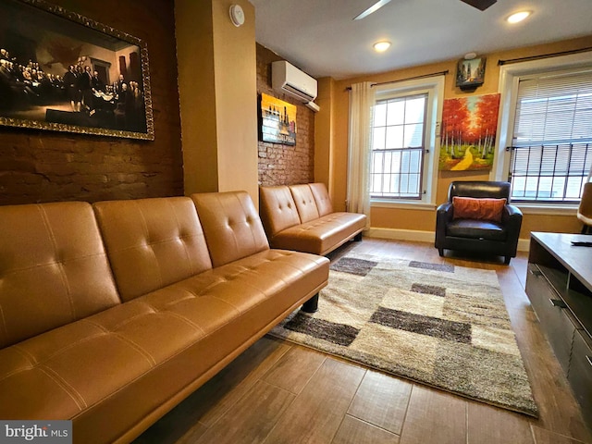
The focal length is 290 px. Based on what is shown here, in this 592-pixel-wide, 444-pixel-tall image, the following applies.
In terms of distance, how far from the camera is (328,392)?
1.32 m

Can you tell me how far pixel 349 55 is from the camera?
354 centimetres

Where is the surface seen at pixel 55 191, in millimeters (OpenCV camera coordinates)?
(-1444, -180, 1715)

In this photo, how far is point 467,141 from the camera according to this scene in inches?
147

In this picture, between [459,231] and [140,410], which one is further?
[459,231]

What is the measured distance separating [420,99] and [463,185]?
4.60 feet

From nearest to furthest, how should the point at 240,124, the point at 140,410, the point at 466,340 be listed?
the point at 140,410
the point at 466,340
the point at 240,124

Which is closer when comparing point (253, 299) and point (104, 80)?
point (253, 299)

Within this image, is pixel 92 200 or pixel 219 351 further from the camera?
pixel 92 200

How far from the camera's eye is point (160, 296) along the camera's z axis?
4.45 ft

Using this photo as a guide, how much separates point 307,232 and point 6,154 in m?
2.17

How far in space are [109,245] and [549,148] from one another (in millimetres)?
4671

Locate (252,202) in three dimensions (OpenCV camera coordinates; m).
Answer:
(-0.38, -0.18, 2.52)

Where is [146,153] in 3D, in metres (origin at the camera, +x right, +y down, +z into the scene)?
(-1.13, -0.52, 2.17)

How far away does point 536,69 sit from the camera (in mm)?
3393

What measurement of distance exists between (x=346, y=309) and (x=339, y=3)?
2533 mm

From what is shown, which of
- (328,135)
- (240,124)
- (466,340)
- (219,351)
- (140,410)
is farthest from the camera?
(328,135)

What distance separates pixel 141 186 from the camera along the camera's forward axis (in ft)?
7.08

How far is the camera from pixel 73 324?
1.10 meters

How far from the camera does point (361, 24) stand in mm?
2779

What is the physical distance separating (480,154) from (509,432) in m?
3.43

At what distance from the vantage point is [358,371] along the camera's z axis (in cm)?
147

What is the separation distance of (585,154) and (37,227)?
505 centimetres
